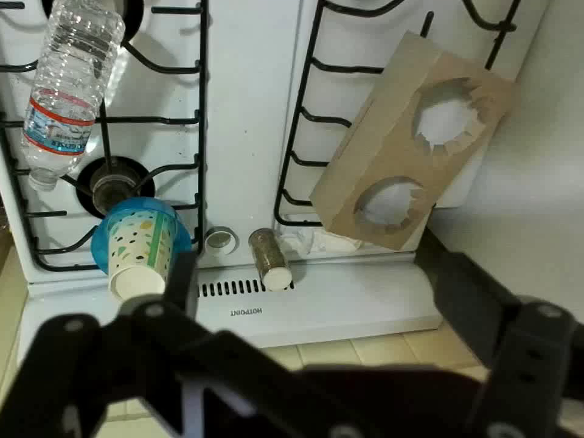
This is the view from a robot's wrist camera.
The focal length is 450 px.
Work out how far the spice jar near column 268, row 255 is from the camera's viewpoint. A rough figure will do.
about 60 cm
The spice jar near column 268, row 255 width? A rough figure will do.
about 4 cm
